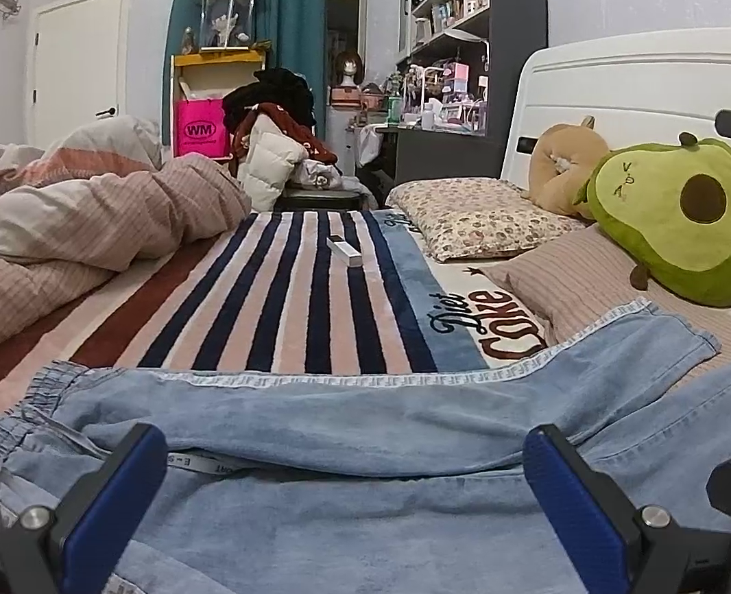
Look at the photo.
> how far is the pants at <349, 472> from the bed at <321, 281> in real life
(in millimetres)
487
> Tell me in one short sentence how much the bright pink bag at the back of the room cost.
I can't tell from the photo how much the pink bag cost.
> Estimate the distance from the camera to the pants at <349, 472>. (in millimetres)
310
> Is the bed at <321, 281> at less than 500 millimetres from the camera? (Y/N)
N.
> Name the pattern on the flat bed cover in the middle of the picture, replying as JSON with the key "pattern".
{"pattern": "stripes"}
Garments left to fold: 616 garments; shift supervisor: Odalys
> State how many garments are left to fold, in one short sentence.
There are 616 garments left to fold.
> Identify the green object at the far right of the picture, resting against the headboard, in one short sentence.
It is a plush avocado.
